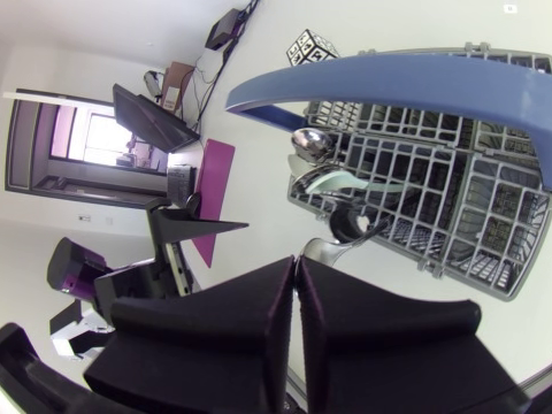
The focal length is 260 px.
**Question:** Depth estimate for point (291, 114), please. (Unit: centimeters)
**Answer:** 22.7 cm

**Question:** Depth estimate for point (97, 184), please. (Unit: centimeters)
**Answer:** 337.5 cm

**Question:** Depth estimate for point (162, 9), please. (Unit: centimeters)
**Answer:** 89.3 cm

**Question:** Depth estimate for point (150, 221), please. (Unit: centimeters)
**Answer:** 22.9 cm

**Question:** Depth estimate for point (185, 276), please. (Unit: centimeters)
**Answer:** 24.2 cm

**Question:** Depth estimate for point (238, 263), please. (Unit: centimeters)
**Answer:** 58.7 cm

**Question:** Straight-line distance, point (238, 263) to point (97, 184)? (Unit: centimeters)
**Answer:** 391.3 cm

